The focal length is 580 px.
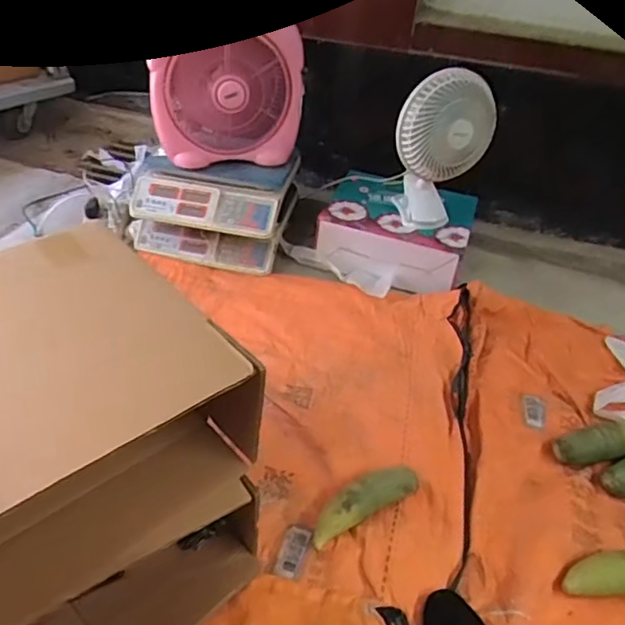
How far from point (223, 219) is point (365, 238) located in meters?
0.328

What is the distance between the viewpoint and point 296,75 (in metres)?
1.339

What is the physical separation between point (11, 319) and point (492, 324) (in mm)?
969

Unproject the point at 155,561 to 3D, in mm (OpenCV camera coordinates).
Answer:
(-223, 354, 830)

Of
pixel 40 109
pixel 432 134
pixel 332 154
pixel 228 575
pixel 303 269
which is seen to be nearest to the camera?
pixel 228 575

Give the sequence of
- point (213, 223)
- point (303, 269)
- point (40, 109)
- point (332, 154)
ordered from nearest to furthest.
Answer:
point (213, 223)
point (303, 269)
point (332, 154)
point (40, 109)

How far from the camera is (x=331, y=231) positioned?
1374 mm

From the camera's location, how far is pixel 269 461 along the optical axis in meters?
0.989

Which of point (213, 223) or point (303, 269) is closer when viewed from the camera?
point (213, 223)

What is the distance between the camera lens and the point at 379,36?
1448mm

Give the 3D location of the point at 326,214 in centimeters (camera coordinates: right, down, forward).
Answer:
(3.3, -23.3, 138.6)

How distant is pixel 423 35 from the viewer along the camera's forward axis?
139.1cm

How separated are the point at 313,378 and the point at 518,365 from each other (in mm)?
422

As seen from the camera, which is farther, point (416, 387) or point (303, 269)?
point (303, 269)

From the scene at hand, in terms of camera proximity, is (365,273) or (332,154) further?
(332,154)

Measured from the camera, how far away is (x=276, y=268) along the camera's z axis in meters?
1.466

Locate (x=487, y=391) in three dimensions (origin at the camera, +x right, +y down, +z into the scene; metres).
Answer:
(0.340, 0.154, 1.134)

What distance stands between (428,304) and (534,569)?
616 mm

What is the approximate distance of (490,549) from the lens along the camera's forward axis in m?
0.864

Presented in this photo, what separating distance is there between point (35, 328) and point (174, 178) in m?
0.794

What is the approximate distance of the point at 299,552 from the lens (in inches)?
33.43

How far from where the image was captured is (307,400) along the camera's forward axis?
3.512ft

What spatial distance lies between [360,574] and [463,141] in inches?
33.56
